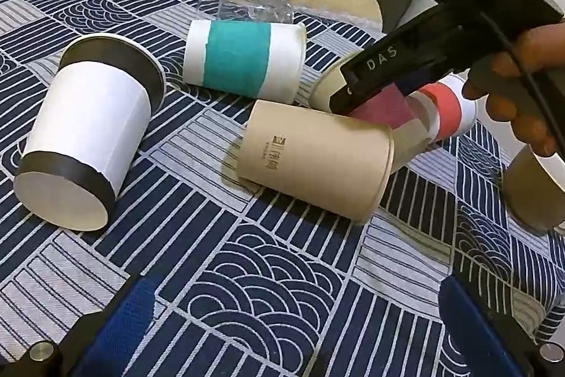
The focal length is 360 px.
(1) 1.2 inches of clearance, enough for the brown cup at <327, 160>? Write 1 for yes and 0 for no.
Solution: 0
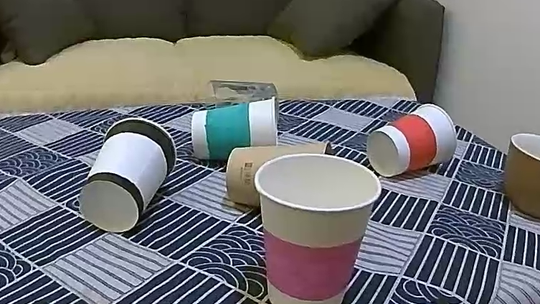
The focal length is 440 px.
(2) 5.5 inches of clearance, enough for the red-banded cup at <420, 140>? Write 1 for yes and 0 for no.
Solution: 1
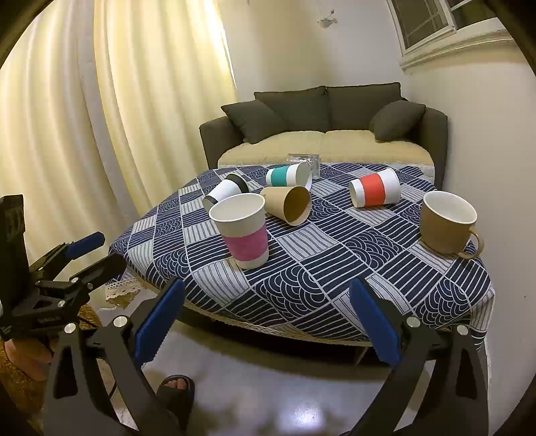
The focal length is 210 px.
(3) 5 inches of clearance, enough for the pink-banded paper cup at <252, 241>? Write 1 for yes and 0 for no.
Solution: 1
